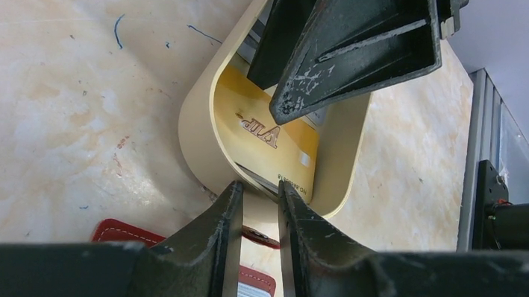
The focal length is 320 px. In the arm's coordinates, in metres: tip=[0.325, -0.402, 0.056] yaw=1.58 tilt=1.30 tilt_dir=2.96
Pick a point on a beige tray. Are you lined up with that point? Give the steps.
Beige tray: pixel (213, 167)
Where the gripper would land, going straight down: (259, 188)
Error right in the image ≈ -0.019 m
Error up in the image ≈ 0.009 m
Image right, in the arm's axes = (cos(yaw), sin(yaw)) = (cos(1.58), sin(1.58)) = (-0.009, 1.000)
Image up, in the arm's axes = (-sin(yaw), cos(yaw)) = (-1.000, -0.009)
Move = error right * image right + error up * image up = -0.019 * (-0.009, 1.000) + 0.009 * (-1.000, -0.009) = (-0.009, -0.019) m
Goal = tip + move = (0.325, -0.402) + (-0.009, -0.019) = (0.316, -0.421) m
Distance to move = sqrt((-0.009)^2 + (-0.019)^2) = 0.021 m
Lined up (within 0.02 m)? 0.021 >= 0.02, so no
